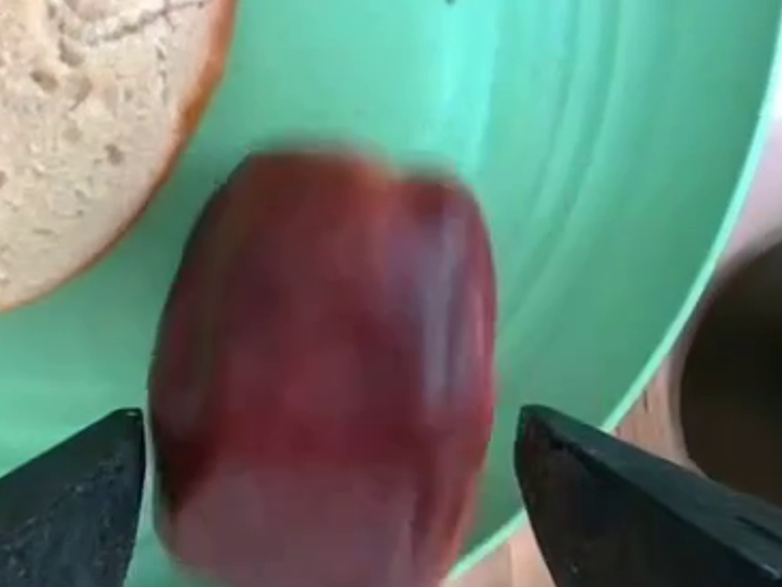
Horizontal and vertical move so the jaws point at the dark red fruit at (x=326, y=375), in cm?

left 0.5 cm, up 1.6 cm

